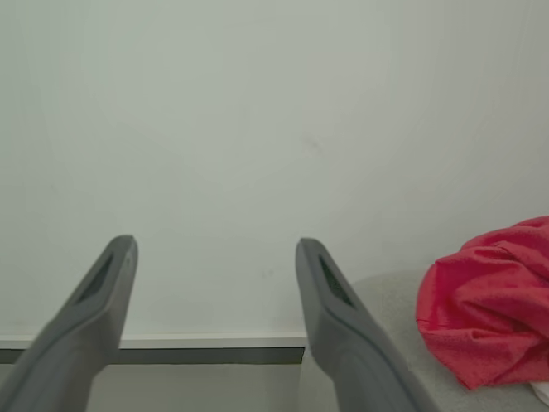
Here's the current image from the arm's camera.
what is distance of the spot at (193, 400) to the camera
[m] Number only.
0.699

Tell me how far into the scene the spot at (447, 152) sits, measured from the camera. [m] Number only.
0.663

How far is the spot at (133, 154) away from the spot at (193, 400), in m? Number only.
0.448

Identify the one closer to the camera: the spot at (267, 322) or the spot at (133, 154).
spot at (133, 154)

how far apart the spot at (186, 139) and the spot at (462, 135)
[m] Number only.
0.421

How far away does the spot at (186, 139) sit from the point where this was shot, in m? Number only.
0.622

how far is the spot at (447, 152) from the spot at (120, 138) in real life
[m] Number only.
0.509

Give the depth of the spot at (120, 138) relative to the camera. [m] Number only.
0.611

